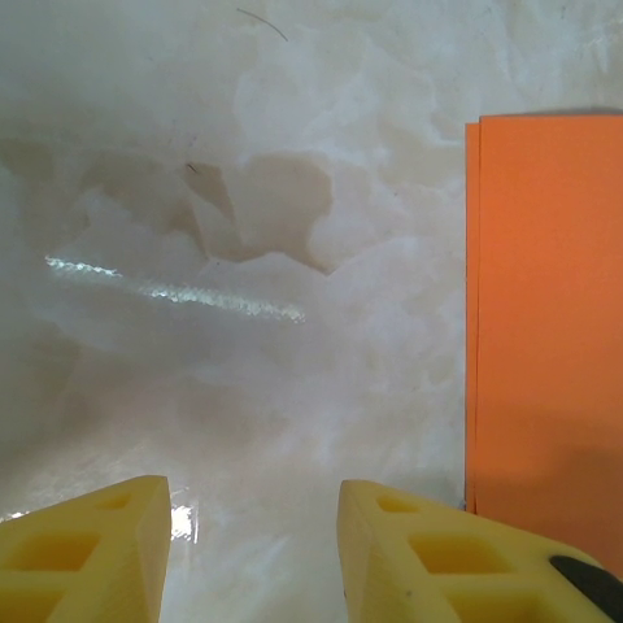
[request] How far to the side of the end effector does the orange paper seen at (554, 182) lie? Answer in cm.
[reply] right: 10.1 centimetres
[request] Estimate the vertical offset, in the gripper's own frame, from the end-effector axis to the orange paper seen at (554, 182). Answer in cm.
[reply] up: 3.7 centimetres
